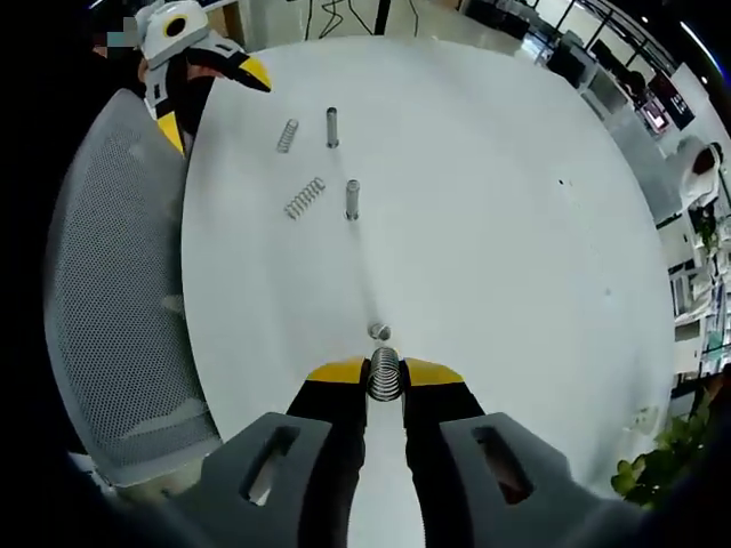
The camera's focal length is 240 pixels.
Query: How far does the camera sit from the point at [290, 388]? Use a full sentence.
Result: From where the picture was taken, the point at [290, 388] is about 195 mm away.
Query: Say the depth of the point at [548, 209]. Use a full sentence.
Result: In camera coordinates, the point at [548, 209] has a depth of 311 mm.
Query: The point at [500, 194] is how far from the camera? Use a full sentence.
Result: From the viewpoint of this photo, the point at [500, 194] is 300 mm away.
